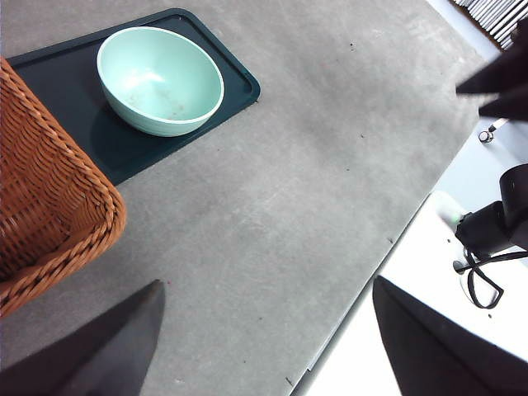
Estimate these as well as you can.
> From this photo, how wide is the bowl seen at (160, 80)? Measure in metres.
0.120 metres
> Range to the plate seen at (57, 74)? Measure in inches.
15.1 inches
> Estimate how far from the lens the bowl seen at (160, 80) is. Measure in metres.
0.424 metres
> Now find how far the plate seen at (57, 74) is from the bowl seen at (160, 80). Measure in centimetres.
10.2 centimetres
